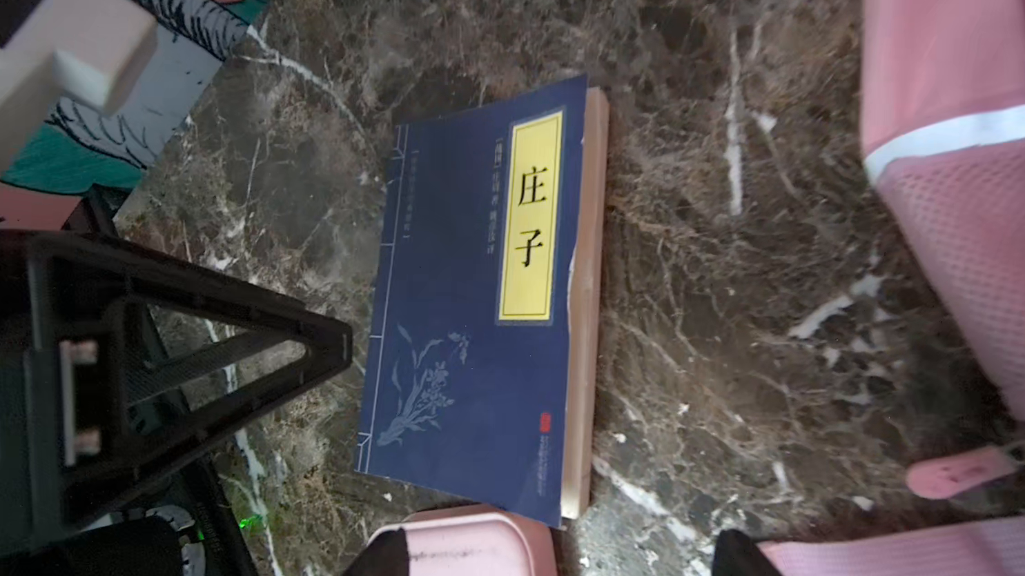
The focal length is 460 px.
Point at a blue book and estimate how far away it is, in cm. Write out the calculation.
Position in the image: (475, 423)
Opposite edges: (470, 499), (501, 102)
Apparent span = sqrt((501 - 470)^2 + (499 - 102)^2) = 398 px
True span: about 18.4 cm
Distance = focal length * true span / apparent span = 460 * 18.4 / 398 = 21.3 cm
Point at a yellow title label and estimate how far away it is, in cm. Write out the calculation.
Position in the image: (535, 138)
Opposite edges: (525, 320), (537, 119)
Apparent span = sqrt((537 - 525)^2 + (320 - 119)^2) = 201 px
True span: about 9.2 cm
Distance = focal length * true span / apparent span = 460 * 9.2 / 201 = 21.1 cm
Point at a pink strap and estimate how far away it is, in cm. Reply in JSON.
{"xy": [1019, 563], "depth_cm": 15.3}
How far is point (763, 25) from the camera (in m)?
0.217
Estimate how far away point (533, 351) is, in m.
0.207
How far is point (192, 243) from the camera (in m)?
0.345
